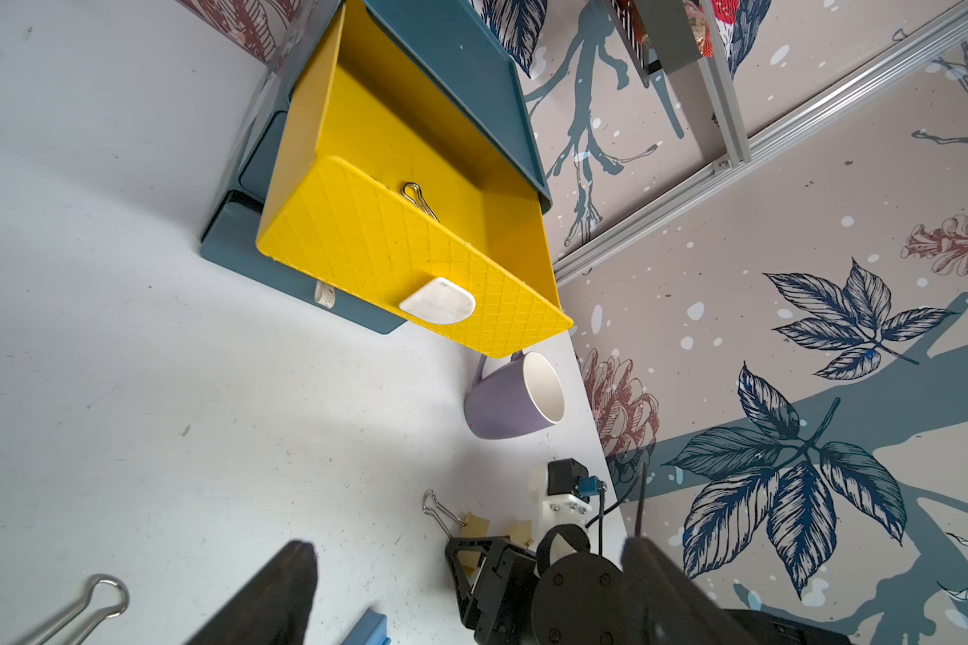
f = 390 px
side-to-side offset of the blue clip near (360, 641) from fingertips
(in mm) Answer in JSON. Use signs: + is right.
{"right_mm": -79}

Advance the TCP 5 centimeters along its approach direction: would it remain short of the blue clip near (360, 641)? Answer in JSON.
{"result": true}

